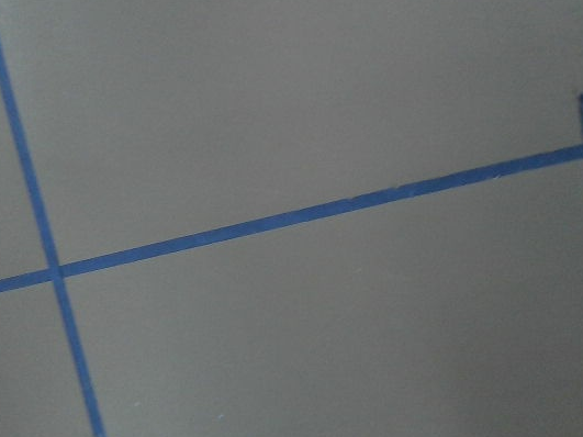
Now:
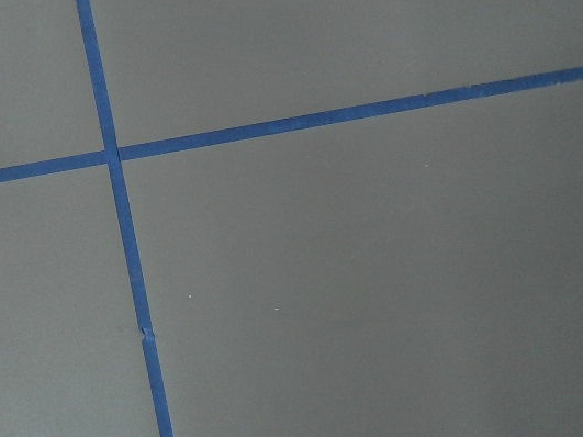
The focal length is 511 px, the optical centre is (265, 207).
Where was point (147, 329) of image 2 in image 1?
[98, 436]
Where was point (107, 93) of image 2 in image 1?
[46, 216]
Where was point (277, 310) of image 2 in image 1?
[218, 417]
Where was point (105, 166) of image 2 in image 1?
[51, 283]
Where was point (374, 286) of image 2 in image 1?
[314, 392]
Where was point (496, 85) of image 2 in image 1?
[427, 183]
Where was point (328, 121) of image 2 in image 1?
[255, 230]
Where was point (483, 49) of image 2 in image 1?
[410, 148]
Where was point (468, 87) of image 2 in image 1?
[396, 187]
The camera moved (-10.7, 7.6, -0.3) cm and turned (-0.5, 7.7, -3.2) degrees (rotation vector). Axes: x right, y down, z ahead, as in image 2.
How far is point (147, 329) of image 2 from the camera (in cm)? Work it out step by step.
Same point in image 1: (98, 436)
Lens distortion: small
Without the rotation = (98, 436) rotated by (0.5, -7.7, 3.2) degrees = (5, 431)
Disparity in x = 5 - 147 = -142 px
Pixels from centre = 5 - 265 = -260 px
Depth = (focal length * move right - pixels from centre * move ahead) / disparity = (511 * (-10.7) - (-260) * (-0.3)) / (-142) = (-5467.7 - 78) / (-142) = -5545.7 / (-142) = 39.1 cm
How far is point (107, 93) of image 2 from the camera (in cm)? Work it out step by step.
Same point in image 1: (46, 216)
Lens distortion: small
Without the rotation = (46, 216) rotated by (0.5, -7.7, 3.2) degrees = (-41, 197)
Disparity in x = -41 - 107 = -148 px
Pixels from centre = -41 - 265 = -306 px
Depth = (focal length * move right - pixels from centre * move ahead) / disparity = (511 * (-10.7) - (-306) * (-0.3)) / (-148) = (-5467.7 - 91.8) / (-148) = -5559.5 / (-148) = 37.6 cm
